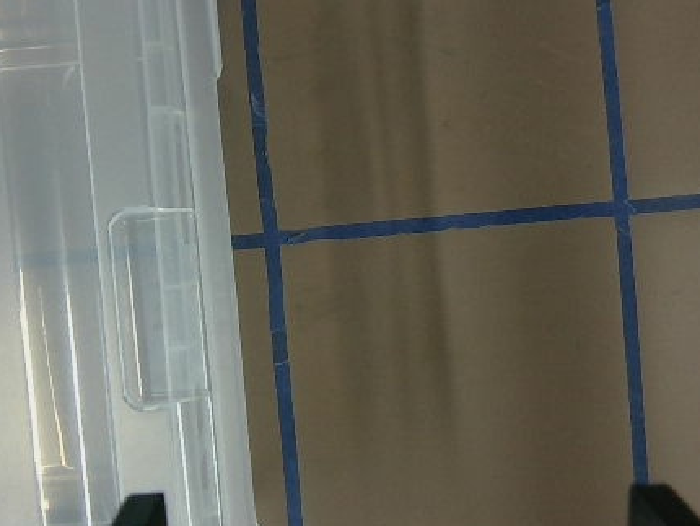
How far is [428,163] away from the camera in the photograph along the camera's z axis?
0.511m

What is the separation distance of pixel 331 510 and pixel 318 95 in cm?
28.2

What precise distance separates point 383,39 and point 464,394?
24.7 cm

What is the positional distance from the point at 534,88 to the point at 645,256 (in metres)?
0.137

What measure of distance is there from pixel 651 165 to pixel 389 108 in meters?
0.182

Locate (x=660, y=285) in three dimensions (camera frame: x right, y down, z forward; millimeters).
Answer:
(211, 15, 521)

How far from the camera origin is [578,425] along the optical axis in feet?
1.721

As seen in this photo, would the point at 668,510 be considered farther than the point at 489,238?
No

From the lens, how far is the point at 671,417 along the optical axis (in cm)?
52.6

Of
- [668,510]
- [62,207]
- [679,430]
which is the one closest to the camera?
[668,510]

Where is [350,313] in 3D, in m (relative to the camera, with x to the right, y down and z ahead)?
(0.000, 0.034, 0.515)

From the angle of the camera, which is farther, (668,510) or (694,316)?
(694,316)

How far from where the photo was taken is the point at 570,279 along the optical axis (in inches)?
20.42

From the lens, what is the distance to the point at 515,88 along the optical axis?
1.672 ft

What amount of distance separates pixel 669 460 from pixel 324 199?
296mm

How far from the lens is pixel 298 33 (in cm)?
50.3

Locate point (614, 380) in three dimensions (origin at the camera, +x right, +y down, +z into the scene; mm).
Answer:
(180, 80, 524)

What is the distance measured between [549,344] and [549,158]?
0.126 meters

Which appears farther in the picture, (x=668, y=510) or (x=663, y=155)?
(x=663, y=155)

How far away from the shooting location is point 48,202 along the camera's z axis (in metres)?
0.496

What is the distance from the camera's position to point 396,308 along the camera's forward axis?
1.693 feet

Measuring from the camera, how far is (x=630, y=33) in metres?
0.510

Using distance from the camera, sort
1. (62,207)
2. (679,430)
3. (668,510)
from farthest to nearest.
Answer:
(679,430) → (62,207) → (668,510)
